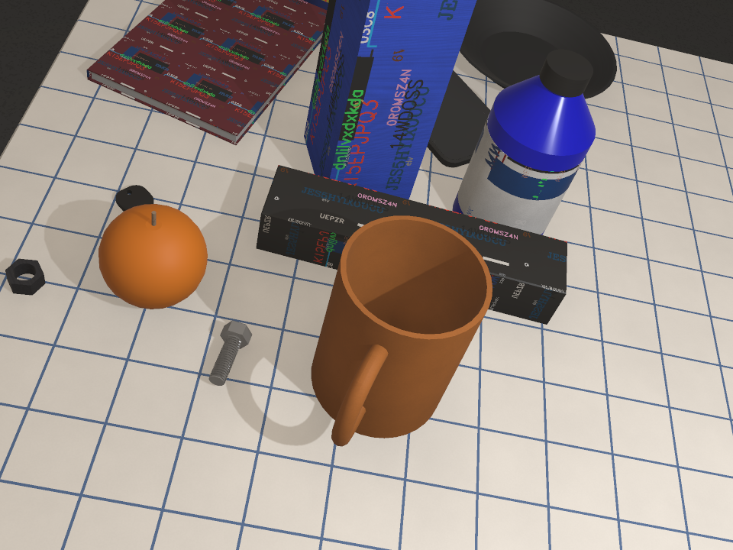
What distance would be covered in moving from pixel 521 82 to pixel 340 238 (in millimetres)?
155

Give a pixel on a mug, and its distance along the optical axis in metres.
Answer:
(405, 295), 0.516 metres

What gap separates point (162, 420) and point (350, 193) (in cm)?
19.3

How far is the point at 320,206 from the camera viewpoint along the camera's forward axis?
1.809 feet

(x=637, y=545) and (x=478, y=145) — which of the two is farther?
(x=478, y=145)

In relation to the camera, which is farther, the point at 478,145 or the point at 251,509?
the point at 478,145

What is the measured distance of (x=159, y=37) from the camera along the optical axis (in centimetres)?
66.6

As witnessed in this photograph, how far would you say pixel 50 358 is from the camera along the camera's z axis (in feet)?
1.596

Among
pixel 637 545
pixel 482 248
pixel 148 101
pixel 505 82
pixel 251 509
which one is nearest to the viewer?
pixel 251 509

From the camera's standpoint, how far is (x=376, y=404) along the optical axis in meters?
0.467

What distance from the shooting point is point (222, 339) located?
517mm

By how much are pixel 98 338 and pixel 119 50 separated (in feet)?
0.843

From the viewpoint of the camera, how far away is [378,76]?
51.7 centimetres

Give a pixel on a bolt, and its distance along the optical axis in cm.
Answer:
(229, 350), 49.9 cm

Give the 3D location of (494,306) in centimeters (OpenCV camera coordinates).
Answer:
(8.6, 2.1, 56.9)

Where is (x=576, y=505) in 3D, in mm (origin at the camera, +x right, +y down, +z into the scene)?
(123, 135, 494)

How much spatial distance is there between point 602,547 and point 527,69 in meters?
0.430

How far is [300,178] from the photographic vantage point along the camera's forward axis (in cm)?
56.4

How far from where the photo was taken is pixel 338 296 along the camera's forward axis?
438mm
